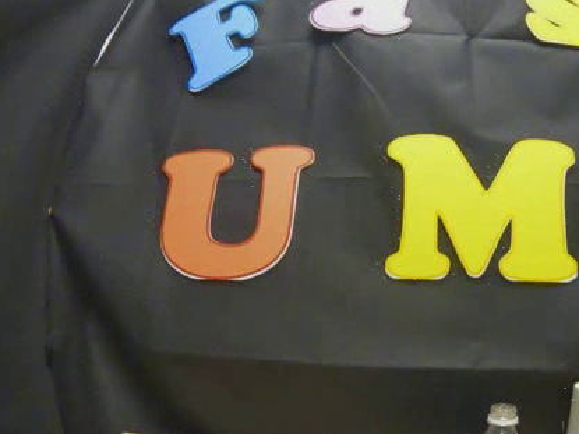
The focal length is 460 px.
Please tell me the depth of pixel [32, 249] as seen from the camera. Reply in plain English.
Close to 848mm.

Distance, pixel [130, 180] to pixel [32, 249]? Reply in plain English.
Approximately 266mm.

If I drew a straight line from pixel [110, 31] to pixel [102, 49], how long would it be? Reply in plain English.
85mm

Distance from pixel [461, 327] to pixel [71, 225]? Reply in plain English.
It's about 814mm.

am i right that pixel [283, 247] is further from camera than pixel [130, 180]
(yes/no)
No.

